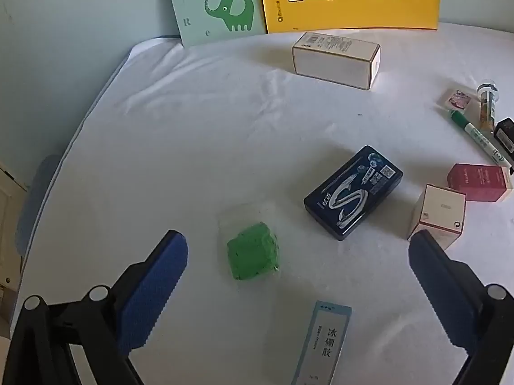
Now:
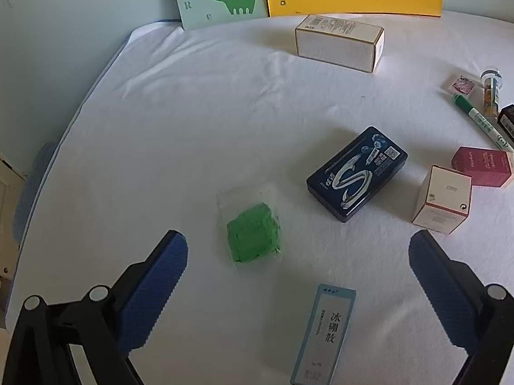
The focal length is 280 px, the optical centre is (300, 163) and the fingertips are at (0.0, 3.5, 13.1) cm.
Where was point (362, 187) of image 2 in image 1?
[358, 207]
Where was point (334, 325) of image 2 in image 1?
[330, 340]
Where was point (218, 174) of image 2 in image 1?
[217, 193]
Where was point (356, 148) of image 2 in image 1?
[352, 167]
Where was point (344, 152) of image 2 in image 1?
[340, 172]
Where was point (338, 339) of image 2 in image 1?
[334, 353]
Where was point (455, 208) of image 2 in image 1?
[449, 226]
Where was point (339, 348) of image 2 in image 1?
[335, 362]
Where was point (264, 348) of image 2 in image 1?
[263, 364]
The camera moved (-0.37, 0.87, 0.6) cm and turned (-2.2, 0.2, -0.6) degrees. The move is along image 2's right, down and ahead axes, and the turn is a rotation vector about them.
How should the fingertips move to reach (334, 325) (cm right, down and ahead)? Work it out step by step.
In image 1: (330, 340)
Lens distortion: too large to triangulate
Depth by eye: about 17.0 cm
Right of the camera: about 2.4 cm
Down from the camera: about 11.2 cm
From the fingertips = (right, down, depth) - fingertips = (2.4, 11.2, 17.0) - (0.0, 3.5, 13.1) = (2.4, 7.7, 3.9) cm
Would the fingertips close on that exact spot? no
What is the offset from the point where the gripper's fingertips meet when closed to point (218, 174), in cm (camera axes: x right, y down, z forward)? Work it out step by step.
In image 1: (217, 193)
Lens distortion: small
Without the rotation = (217, 193) rotated by (2.2, -0.2, 0.6) degrees = (216, 181)
Disparity in y = 181 - 174 = 7 px, too small to triangulate
Depth by eye: about 29.0 cm
Right of the camera: about -8.8 cm
Down from the camera: about 1.2 cm
From the fingertips = (right, down, depth) - fingertips = (-8.8, 1.2, 29.0) - (0.0, 3.5, 13.1) = (-8.8, -2.3, 15.9) cm
Would the fingertips close on that exact spot? no
